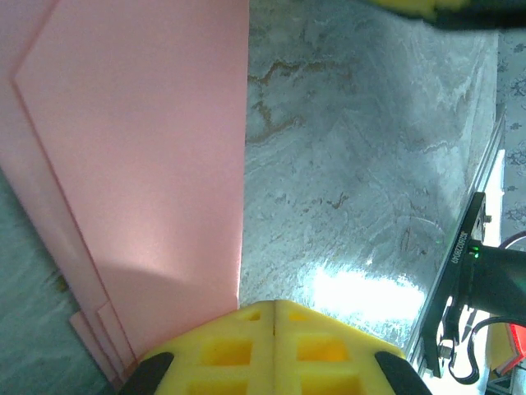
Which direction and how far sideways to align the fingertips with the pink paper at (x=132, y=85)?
1.0 inches left
